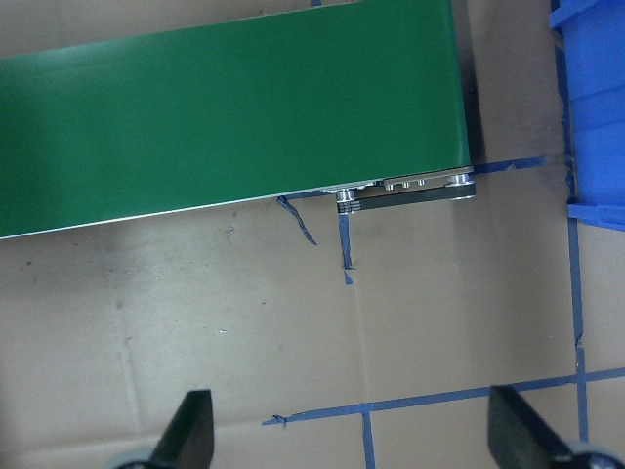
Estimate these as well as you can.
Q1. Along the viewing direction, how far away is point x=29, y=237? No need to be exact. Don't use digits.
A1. Forty-seven centimetres

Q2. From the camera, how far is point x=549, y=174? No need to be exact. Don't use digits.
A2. Forty-seven centimetres

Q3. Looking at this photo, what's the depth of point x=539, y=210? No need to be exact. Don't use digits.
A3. Forty-seven centimetres

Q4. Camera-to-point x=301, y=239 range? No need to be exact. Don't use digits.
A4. Forty-seven centimetres

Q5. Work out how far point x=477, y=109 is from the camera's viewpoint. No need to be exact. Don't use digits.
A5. Forty-six centimetres

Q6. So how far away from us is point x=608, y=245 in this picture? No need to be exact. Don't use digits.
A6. Forty-eight centimetres

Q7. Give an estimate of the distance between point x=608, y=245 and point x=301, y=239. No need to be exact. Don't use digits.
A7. Thirty-three centimetres

